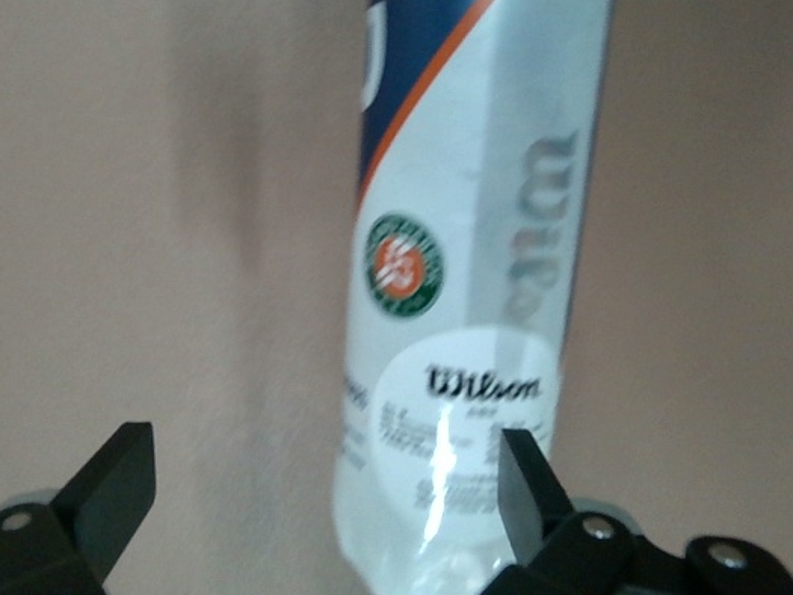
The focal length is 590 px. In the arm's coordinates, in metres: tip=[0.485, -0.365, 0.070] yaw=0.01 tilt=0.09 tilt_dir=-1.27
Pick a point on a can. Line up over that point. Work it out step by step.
Can: pixel (488, 14)
Where the gripper would land: (334, 356)
Offset right in the picture ≈ 0.044 m
Offset up in the picture ≈ 0.120 m
Picture right, in the arm's axes = (cos(yaw), sin(yaw)) = (cos(0.01), sin(0.01)) = (1.000, 0.010)
Picture up, in the arm's axes = (-sin(yaw), cos(yaw)) = (-0.010, 1.000)
Move = offset right × picture right + offset up × picture up = 0.044 × (1.000, 0.010) + 0.120 × (-0.010, 1.000) = (0.043, 0.120) m
New position = tip + move = (0.485, -0.365) + (0.043, 0.120) = (0.528, -0.245) m
Length of the move = √(0.043² + 0.120²) = 0.127 m
Lined up before the move (within 0.02 m)? 0.127 ≥ 0.02, so no
